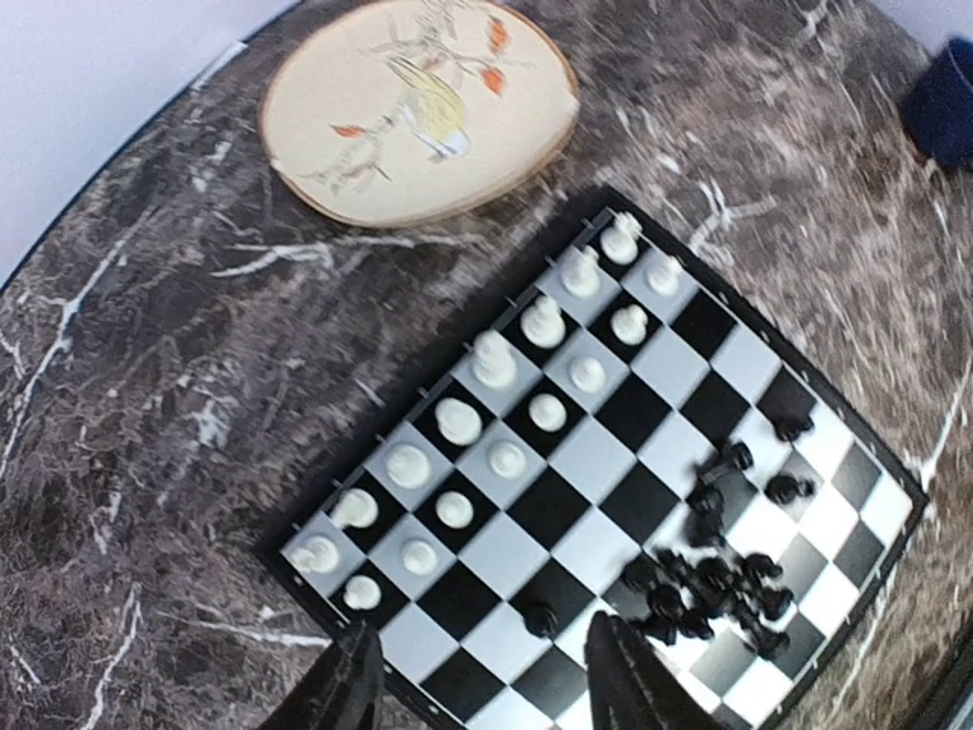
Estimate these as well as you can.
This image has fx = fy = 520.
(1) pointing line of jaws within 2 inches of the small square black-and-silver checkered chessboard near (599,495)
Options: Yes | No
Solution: No
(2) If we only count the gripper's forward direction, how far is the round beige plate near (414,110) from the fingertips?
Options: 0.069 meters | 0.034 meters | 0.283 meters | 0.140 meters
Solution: 0.283 meters
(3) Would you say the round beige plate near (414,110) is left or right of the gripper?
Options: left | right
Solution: left
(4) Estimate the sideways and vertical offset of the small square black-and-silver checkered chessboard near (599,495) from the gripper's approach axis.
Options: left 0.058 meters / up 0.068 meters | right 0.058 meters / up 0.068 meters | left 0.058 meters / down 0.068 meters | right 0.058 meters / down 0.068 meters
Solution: right 0.058 meters / down 0.068 meters
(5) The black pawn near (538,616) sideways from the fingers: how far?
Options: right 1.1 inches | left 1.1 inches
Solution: right 1.1 inches
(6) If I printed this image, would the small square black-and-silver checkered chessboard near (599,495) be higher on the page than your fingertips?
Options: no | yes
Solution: yes
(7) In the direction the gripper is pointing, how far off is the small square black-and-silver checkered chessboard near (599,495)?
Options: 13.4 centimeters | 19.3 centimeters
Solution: 13.4 centimeters
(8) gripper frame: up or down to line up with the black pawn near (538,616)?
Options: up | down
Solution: down
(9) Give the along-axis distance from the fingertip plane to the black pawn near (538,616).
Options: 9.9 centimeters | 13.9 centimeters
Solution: 9.9 centimeters
